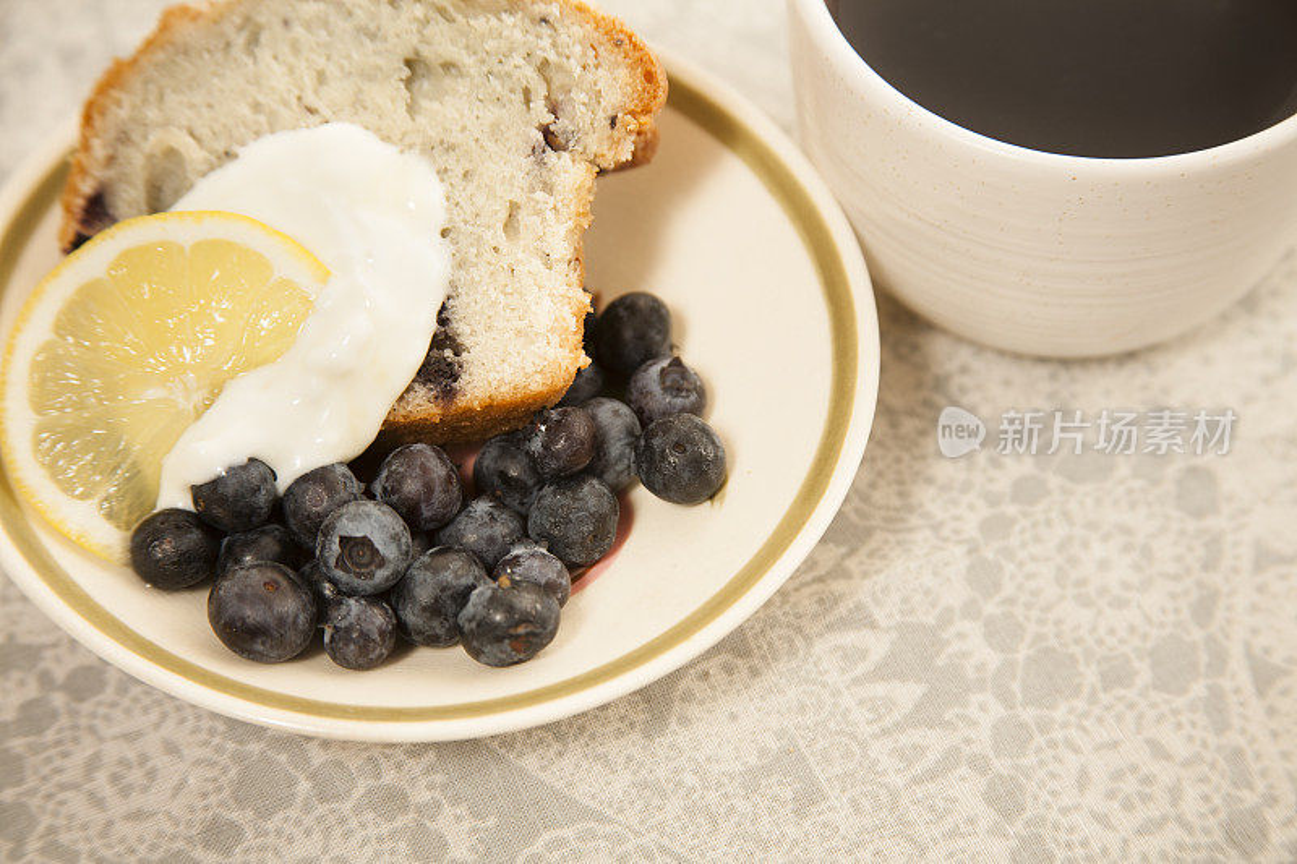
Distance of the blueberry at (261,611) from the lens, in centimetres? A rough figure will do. about 24 centimetres
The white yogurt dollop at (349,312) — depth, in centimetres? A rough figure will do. about 26 centimetres
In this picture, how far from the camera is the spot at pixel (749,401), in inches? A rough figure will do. about 11 inches
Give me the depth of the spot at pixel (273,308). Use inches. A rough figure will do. about 10 inches
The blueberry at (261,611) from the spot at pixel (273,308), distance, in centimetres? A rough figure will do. about 5 centimetres
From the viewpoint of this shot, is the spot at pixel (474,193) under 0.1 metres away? no
